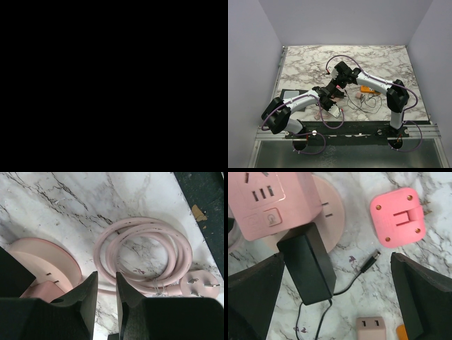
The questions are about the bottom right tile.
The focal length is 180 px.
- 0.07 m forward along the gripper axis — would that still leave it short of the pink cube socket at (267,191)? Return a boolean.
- False
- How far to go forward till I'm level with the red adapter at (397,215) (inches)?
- 2.7 in.
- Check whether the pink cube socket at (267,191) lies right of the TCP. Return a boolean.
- False
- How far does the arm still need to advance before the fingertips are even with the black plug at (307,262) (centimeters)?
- 0.7 cm.
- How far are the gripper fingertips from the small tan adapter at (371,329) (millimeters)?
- 151 mm.
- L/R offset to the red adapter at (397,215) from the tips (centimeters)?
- Right by 6.5 cm.
